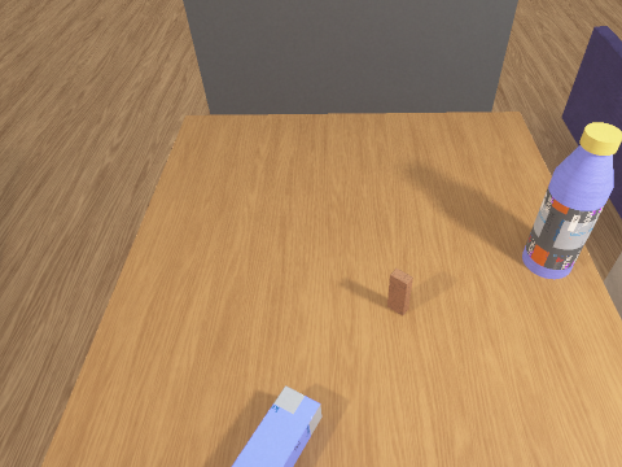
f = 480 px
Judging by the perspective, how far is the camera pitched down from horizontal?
about 46°
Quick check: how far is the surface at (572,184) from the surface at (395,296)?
about 7.3 in
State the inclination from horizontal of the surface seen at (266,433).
about 0°
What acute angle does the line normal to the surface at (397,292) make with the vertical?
about 90°
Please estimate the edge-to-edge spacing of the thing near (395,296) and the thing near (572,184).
about 5.6 in
